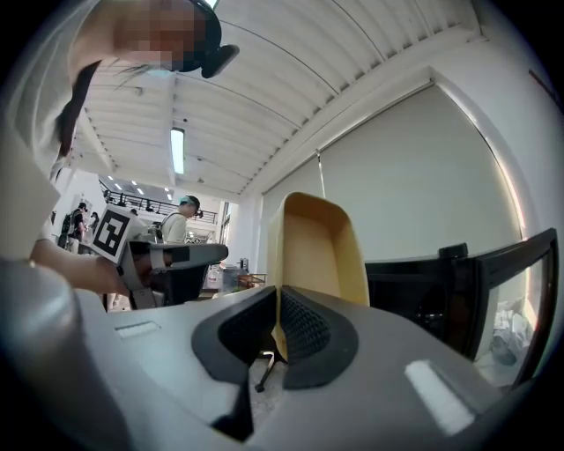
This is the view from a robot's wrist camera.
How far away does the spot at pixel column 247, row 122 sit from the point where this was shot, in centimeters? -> Approximately 166.2 cm.
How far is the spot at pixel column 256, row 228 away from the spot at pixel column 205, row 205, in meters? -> Somewhere around 4.266 m.
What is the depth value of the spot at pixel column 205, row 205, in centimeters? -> Around 580.5 cm.
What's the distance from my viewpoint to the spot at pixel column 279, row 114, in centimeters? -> The depth is 154.0 cm.
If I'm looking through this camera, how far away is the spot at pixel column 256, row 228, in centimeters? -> I'd estimate 291.2 cm.
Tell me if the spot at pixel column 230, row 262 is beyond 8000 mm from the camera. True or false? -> False
